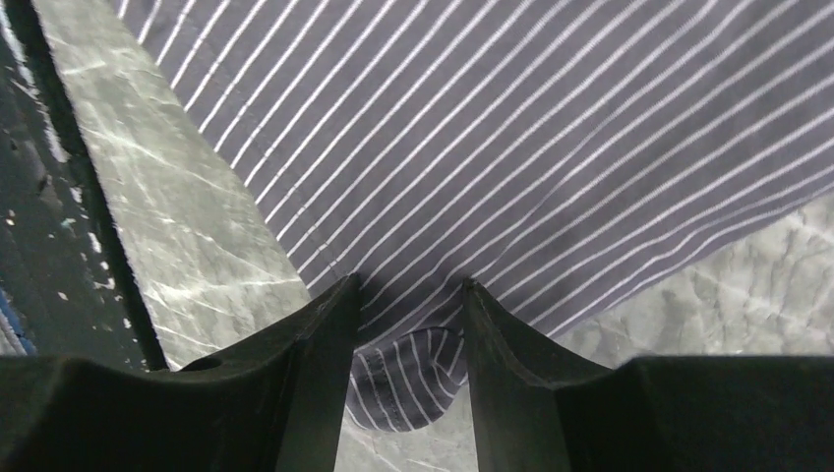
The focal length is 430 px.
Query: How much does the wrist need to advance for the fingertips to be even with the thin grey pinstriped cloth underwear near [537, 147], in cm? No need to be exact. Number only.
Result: 2
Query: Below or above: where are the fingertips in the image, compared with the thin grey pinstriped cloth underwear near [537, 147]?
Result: below
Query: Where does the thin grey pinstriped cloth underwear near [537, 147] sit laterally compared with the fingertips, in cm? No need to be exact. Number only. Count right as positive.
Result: 4
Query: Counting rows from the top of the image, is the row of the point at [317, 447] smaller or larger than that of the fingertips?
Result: larger
